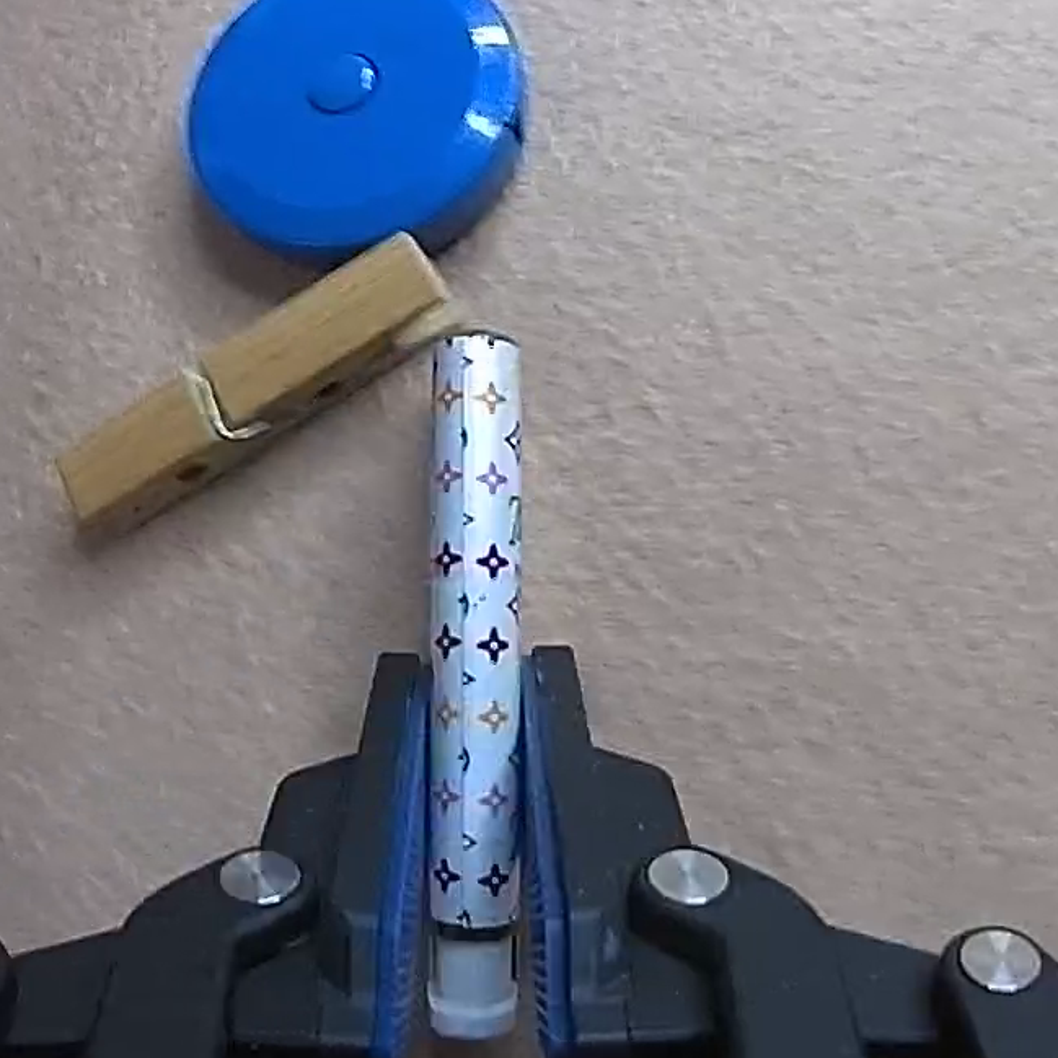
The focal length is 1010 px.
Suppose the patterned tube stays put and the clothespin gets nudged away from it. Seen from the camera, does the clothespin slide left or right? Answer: left
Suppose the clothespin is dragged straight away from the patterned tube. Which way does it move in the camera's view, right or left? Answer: left
